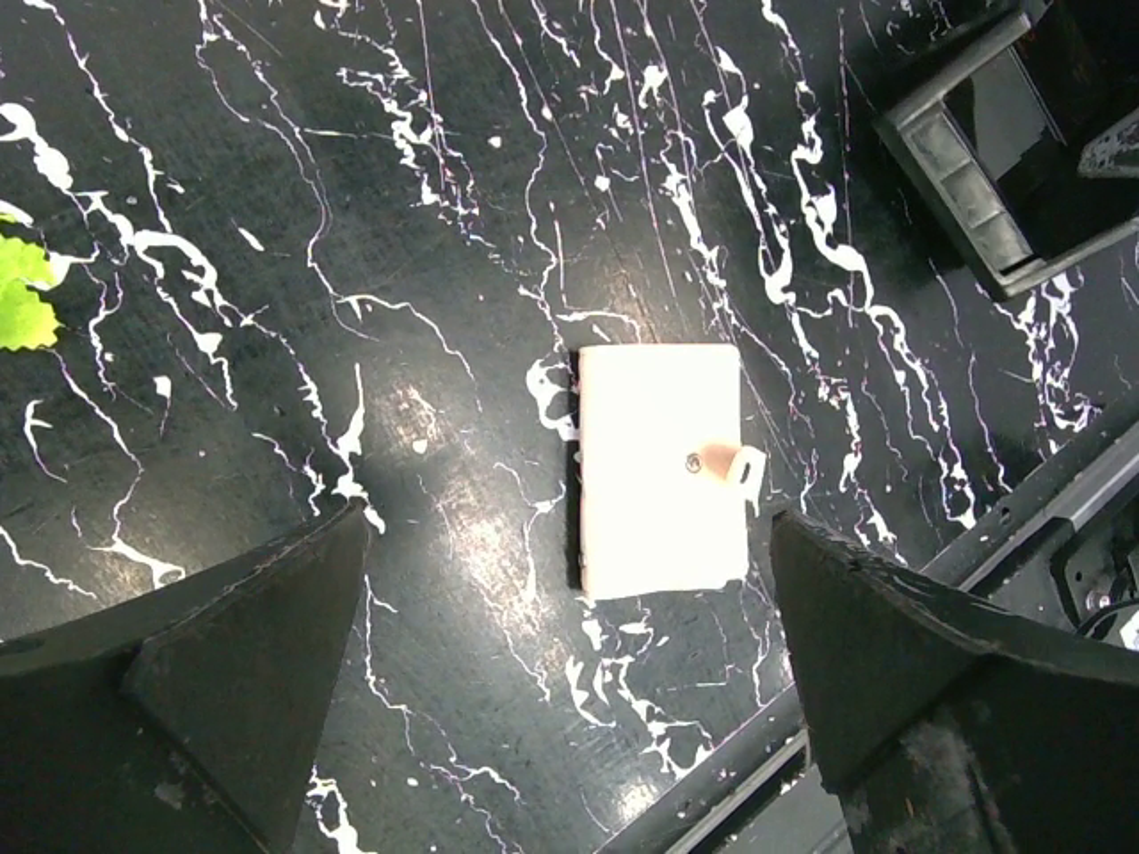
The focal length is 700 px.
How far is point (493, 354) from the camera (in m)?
0.28
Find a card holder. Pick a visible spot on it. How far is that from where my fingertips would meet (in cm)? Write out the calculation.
Where the fingertips would meet: pixel (563, 523), depth ≈ 14.9 cm
Card holder: pixel (664, 467), depth ≈ 29.5 cm
Forward = object depth - fingertip depth = 29.5 - 14.9 = 14.6 cm
Right of the fingertips ≈ 4.1 cm
Down from the fingertips ≈ -0.5 cm
Distance = sqrt(forward^2 + right^2 + down^2) = sqrt(14.6^2 + 4.1^2 + (-0.5)^2) = 15.2 cm
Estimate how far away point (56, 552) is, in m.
0.22
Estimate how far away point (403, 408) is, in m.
0.27
